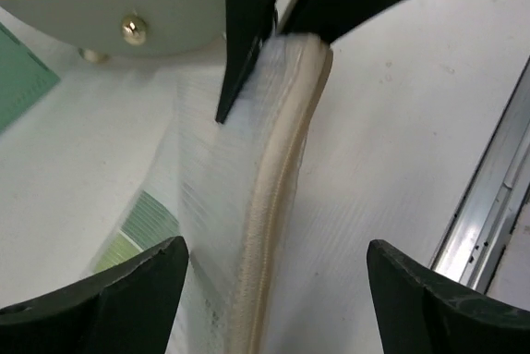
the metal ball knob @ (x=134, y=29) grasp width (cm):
2
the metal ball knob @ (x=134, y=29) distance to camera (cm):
30
